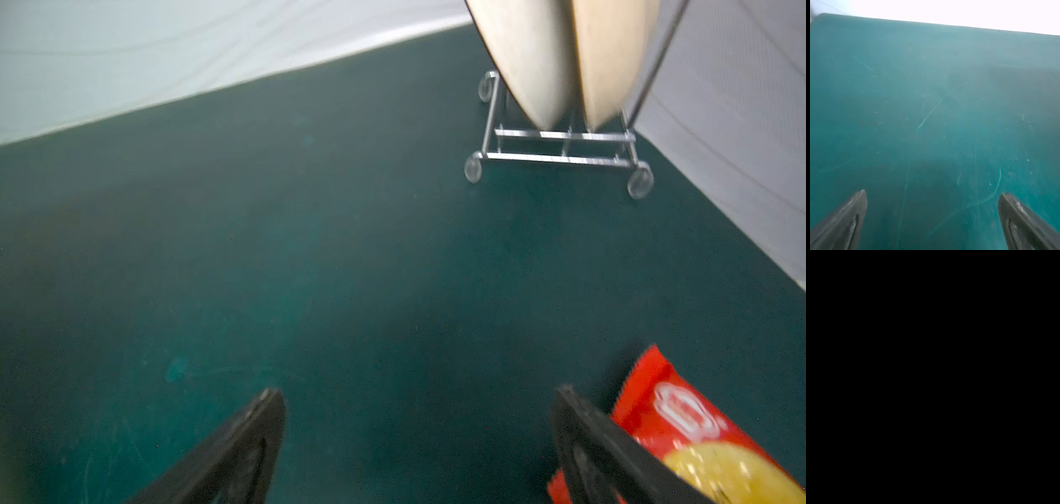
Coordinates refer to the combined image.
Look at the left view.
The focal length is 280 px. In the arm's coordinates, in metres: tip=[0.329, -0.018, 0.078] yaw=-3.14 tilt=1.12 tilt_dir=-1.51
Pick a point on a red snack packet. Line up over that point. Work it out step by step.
Red snack packet: pixel (680, 427)
Spot straight below the gripper: (427, 436)
Error right in the picture ≈ 0.116 m
Error up in the picture ≈ 0.001 m
Picture right, in the arm's axes = (cos(yaw), sin(yaw)) = (cos(-3.14), sin(-3.14)) = (-1.000, -0.002)
Picture up, in the arm's axes = (-sin(yaw), cos(yaw)) = (0.002, -1.000)
Move = error right × picture right + error up × picture up = 0.116 × (-1.000, -0.002) + 0.001 × (0.002, -1.000) = (-0.116, -0.001) m
Goal = tip + move = (0.329, -0.018) + (-0.116, -0.001) = (0.213, -0.019) m
Length of the move = √((-0.116)² + (-0.001)²) = 0.116 m
Lined up to begin with (within 0.02 m)? 0.116 ≥ 0.02, so no
